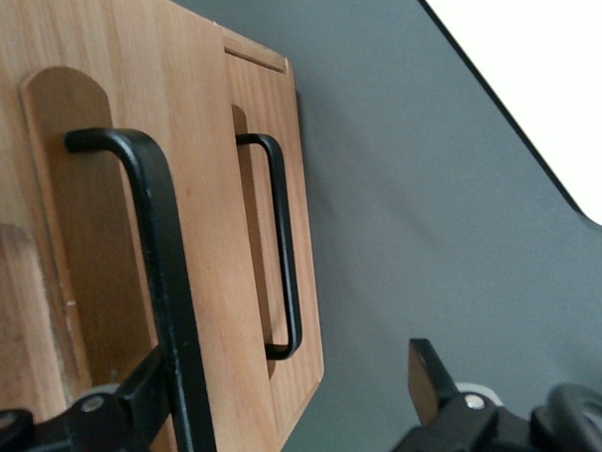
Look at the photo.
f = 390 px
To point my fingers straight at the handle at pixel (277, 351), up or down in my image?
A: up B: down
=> B
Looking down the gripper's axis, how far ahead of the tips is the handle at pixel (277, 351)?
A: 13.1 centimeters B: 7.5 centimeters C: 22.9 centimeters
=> A
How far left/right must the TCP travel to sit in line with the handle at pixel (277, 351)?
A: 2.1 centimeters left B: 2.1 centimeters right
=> A
